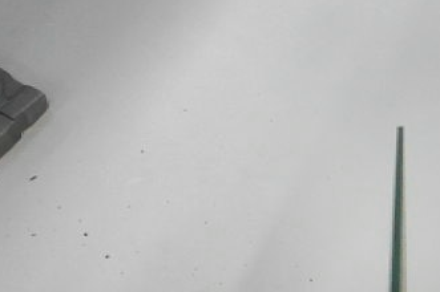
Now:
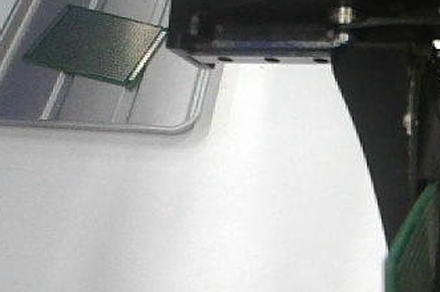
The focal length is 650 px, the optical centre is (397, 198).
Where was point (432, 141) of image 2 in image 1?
moved
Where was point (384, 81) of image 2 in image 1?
moved
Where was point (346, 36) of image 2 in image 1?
moved
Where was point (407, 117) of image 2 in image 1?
moved
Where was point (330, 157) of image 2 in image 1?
[371, 30]
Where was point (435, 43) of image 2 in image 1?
out of view
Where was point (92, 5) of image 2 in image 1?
out of view
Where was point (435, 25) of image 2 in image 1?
out of view
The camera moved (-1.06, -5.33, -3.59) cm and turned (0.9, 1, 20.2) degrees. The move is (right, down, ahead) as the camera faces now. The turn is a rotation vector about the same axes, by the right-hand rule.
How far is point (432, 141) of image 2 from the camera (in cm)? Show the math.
Same point in image 1: it moved, so can't triangulate
Depth by eye: about 16.3 cm
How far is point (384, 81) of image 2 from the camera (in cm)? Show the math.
Same point in image 1: it moved, so can't triangulate
Depth by eye: about 15.7 cm
